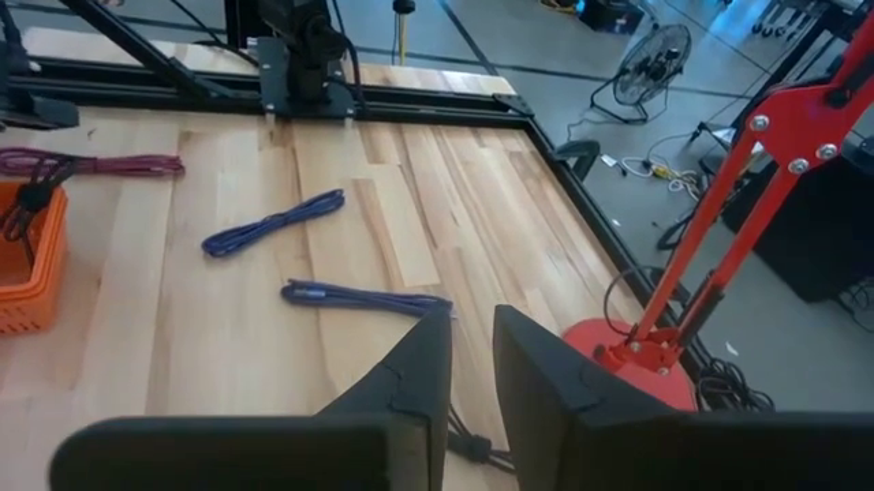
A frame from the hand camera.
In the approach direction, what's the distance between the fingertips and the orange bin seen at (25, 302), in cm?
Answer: 18.3
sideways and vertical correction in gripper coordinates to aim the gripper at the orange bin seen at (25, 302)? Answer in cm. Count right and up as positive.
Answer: (-30.1, -8.9)
